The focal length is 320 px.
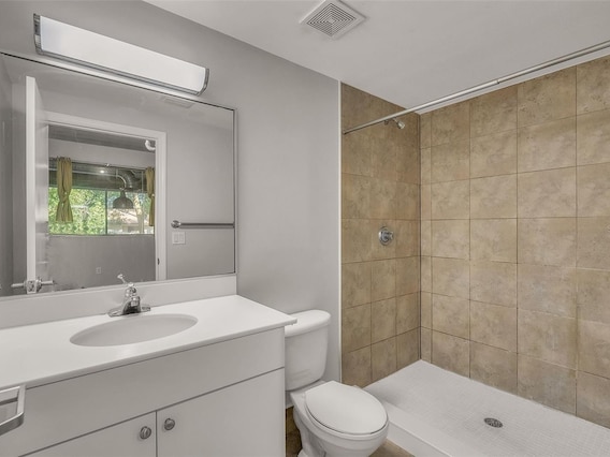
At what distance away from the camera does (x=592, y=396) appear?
1924 millimetres

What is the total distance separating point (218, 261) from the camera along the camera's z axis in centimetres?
162

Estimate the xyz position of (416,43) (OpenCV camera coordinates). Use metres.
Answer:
(0.61, -1.01, 1.75)

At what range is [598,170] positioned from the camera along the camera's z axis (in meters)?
1.90

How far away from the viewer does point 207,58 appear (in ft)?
5.27

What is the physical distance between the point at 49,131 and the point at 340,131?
159 centimetres

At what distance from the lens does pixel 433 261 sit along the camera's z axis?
2716 millimetres

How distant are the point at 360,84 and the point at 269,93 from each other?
2.45 ft

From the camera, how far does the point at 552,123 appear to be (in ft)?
6.80

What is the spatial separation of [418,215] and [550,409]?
5.22ft

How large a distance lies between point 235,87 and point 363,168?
1.06 m

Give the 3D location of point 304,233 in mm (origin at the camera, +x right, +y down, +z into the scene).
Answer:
(-4, 30, 1986)

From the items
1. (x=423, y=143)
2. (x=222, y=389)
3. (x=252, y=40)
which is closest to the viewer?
(x=222, y=389)

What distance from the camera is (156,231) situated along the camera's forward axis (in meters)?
1.47

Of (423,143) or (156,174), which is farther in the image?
(423,143)

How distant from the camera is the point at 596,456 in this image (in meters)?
1.70

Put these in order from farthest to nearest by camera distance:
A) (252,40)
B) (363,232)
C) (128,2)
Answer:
(363,232)
(252,40)
(128,2)

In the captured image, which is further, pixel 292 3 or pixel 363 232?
pixel 363 232

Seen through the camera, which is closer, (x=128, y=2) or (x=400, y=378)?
(x=128, y=2)

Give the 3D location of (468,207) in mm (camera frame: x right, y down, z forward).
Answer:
(1274, -163, 2486)

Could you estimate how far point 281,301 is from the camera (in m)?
1.87

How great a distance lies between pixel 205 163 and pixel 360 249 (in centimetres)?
123

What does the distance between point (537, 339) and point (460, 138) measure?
1540 millimetres
